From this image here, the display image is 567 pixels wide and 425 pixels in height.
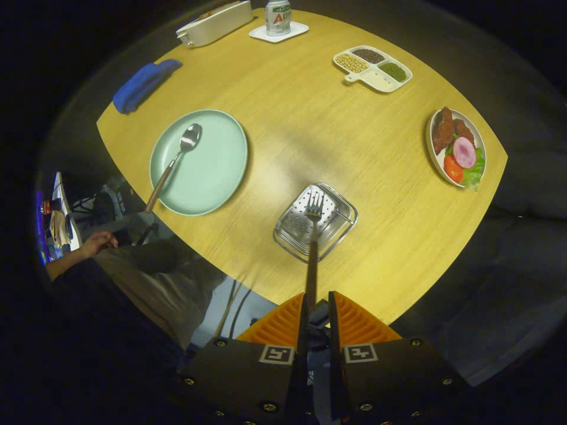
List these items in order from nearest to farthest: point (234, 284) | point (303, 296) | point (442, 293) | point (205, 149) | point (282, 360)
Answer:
point (282, 360) < point (303, 296) < point (205, 149) < point (442, 293) < point (234, 284)

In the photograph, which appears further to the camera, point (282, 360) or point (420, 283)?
point (420, 283)

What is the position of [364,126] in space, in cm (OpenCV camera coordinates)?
(13.8, -18.3, 29.9)

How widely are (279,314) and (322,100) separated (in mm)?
371

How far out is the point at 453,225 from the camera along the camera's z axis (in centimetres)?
30.5

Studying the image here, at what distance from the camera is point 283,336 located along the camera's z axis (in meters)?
0.083

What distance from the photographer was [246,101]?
0.306 m

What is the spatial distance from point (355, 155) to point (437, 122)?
20.6cm

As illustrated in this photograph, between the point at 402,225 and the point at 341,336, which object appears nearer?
the point at 341,336

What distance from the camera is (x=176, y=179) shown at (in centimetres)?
32.8

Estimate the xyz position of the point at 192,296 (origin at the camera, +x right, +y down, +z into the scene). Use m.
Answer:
(-0.248, 0.239, 0.417)

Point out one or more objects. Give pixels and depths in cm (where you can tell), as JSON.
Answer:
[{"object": "square wire cutlery holder", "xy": [346, 219]}, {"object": "dark-handled metal fork", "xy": [313, 236], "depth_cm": 33.0}]

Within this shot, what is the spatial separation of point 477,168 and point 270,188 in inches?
17.71

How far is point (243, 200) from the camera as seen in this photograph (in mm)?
336

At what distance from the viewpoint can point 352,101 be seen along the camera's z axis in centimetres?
29.2

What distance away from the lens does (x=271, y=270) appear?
34.8 centimetres

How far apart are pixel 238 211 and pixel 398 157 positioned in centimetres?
31.7

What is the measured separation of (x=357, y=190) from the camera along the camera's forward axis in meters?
0.318
